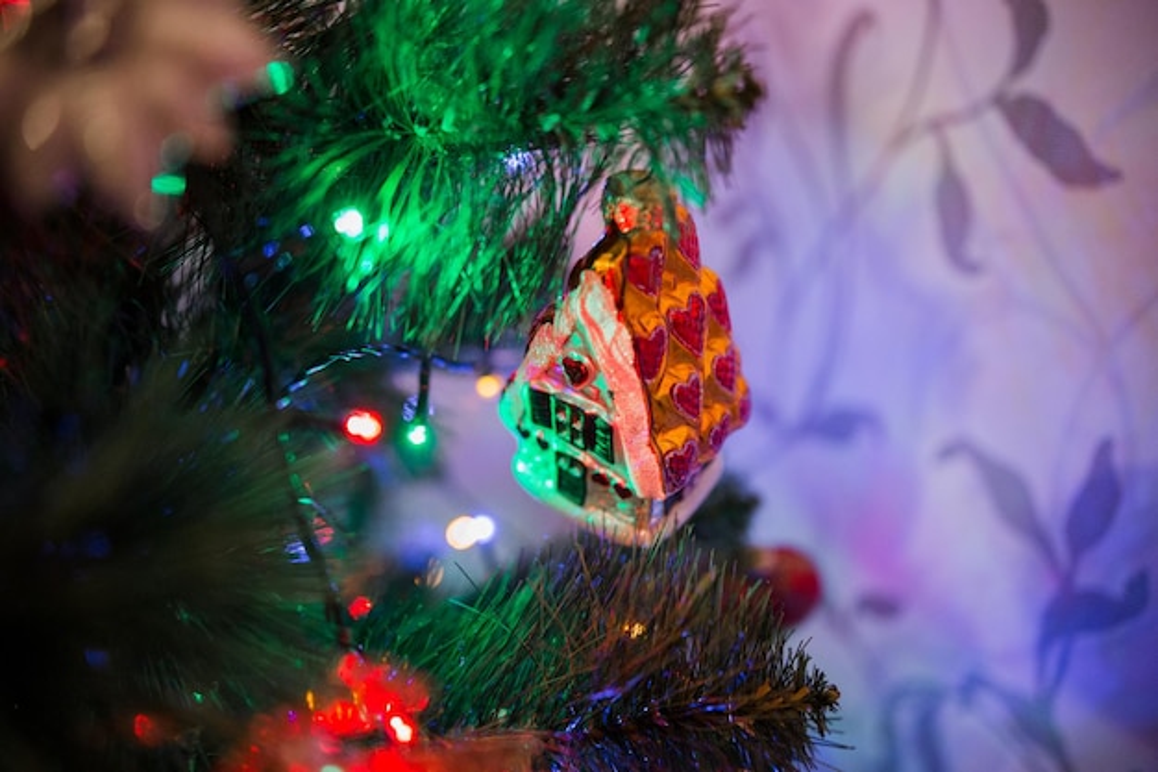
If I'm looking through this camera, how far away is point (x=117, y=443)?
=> 21.7 cm.
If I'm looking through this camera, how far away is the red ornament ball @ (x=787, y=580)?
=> 50.2 cm.
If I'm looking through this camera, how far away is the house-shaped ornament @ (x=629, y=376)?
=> 31.8 cm.
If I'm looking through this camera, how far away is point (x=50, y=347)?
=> 22.7 cm.
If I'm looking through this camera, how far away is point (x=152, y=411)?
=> 22.2 cm.
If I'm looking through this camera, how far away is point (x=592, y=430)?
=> 33.5 cm.
